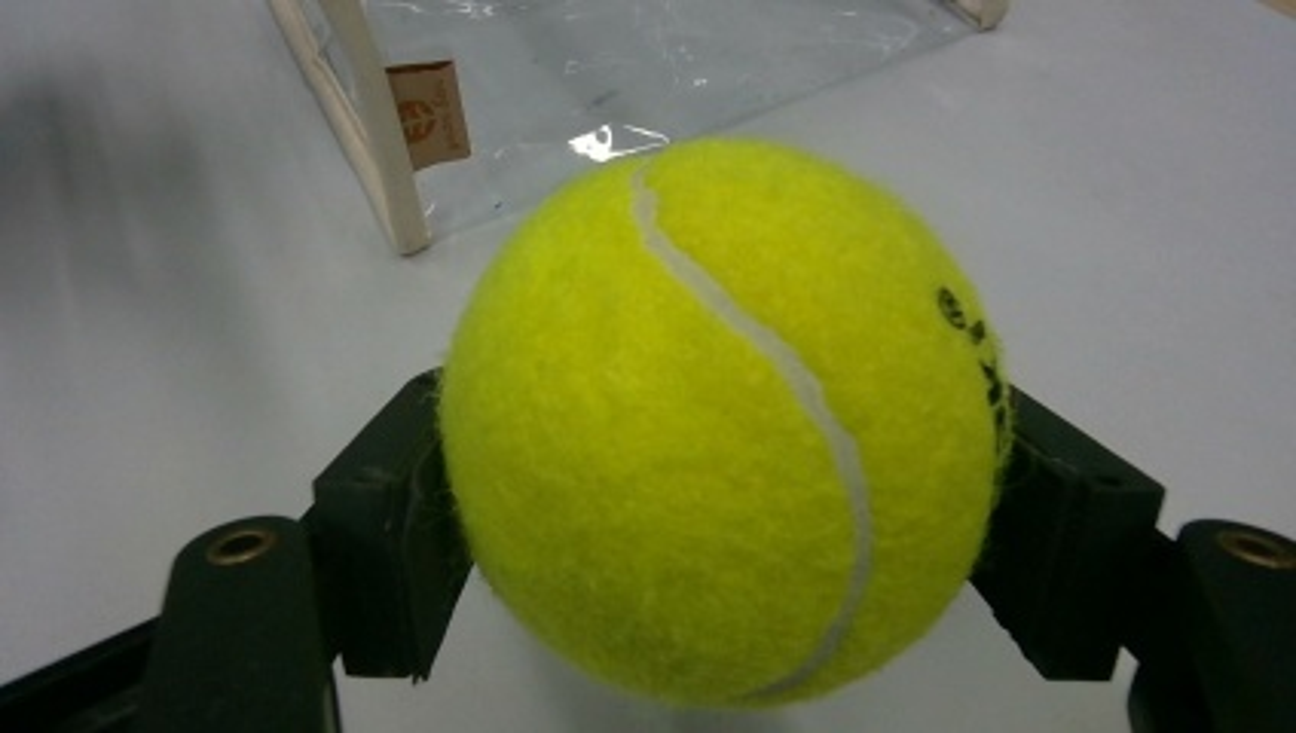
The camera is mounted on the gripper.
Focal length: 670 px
Input: If you measured from the camera, would the tennis ball at pixel [725, 432] or the small brown label at pixel [426, 83] be closer?
Output: the tennis ball
Input: Tell me the distance between the tennis ball at pixel [725, 432] and the small brown label at pixel [426, 83].
Output: 0.154 meters
Input: Check whether the width of the small brown label at pixel [426, 83] is under 0.031 meters.
Output: yes
